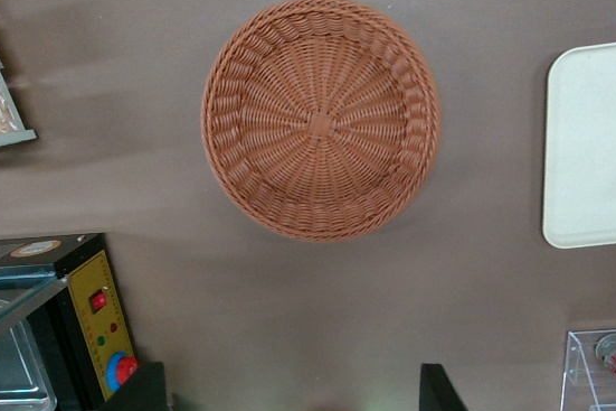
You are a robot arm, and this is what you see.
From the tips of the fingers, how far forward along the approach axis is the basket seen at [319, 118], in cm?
42.8 cm.
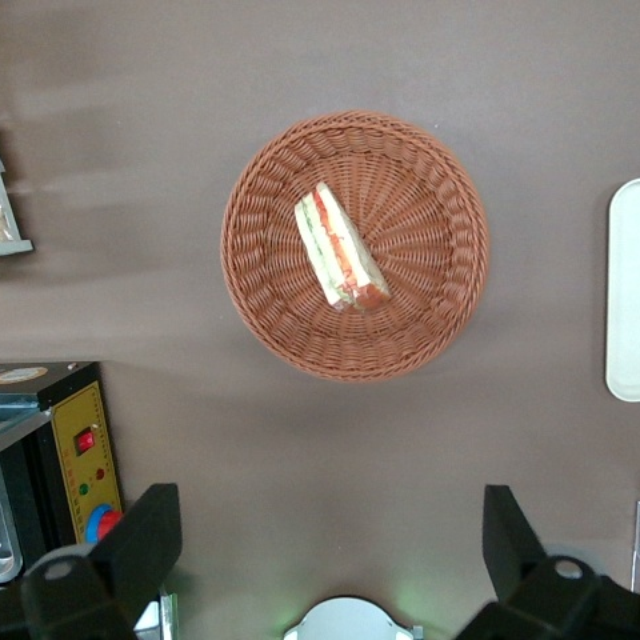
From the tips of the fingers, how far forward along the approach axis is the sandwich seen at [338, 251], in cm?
36.9 cm.
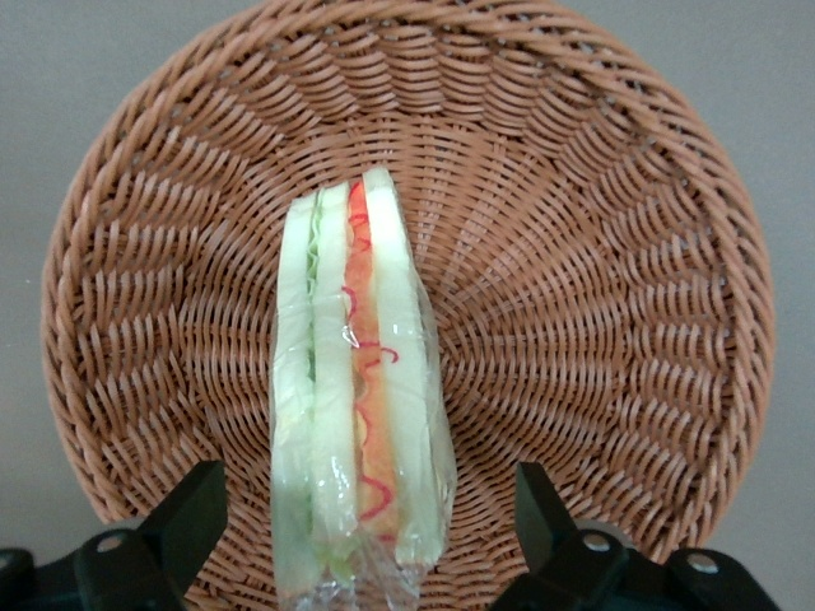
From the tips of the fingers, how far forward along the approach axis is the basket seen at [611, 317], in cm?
7.6 cm.
